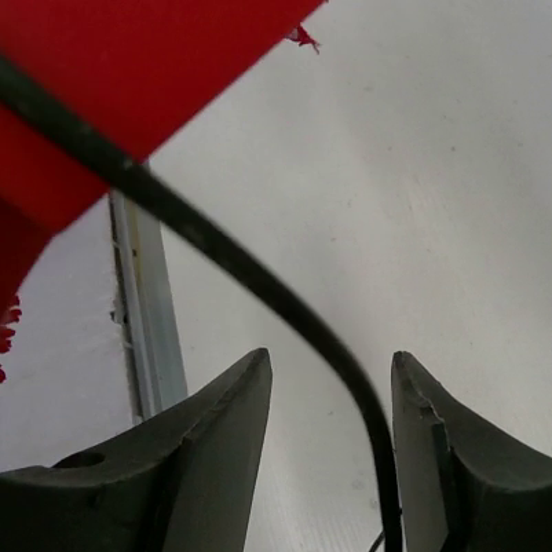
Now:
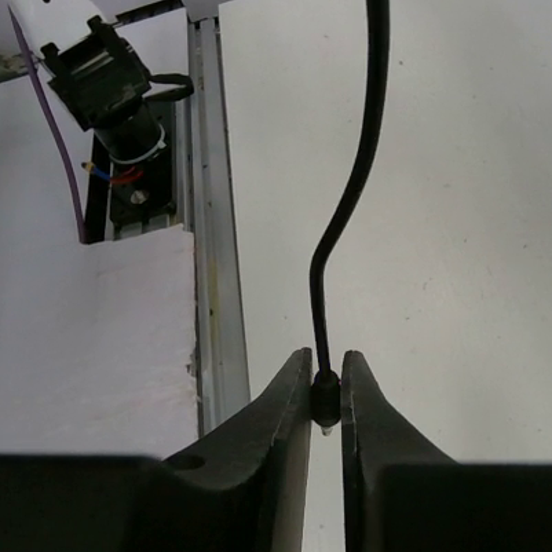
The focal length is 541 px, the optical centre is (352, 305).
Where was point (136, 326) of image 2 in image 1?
[54, 277]
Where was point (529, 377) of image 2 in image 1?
[460, 290]
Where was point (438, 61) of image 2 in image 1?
out of view
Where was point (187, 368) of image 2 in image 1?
[112, 315]
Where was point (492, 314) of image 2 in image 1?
[420, 226]
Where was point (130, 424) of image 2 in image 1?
[59, 379]
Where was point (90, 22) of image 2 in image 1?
out of view
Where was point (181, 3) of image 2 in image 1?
out of view
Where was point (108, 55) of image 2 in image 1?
moved
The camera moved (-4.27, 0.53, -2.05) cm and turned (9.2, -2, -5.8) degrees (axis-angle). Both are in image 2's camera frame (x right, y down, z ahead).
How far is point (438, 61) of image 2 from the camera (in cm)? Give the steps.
In image 1: out of view, so can't triangulate
Depth by eye ≈ 60.2 cm
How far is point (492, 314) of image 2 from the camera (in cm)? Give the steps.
In image 1: (420, 226)
Lens distortion: small
With the camera's turn undone = (420, 226) rotated by (-9.2, 2, 5.8) degrees = (442, 321)
Shift in x = 442 − 492 = -50 px
Pixels from centre = 442 − 352 = 90 px
Depth = (focal length × move right − pixels from centre × move ahead) / shift = (541 × (-4.27) − 90 × (-2.05)) / (-50) = (-2310.07 − (-184.5)) / (-50) = -2125.57 / (-50) = 42.5 cm
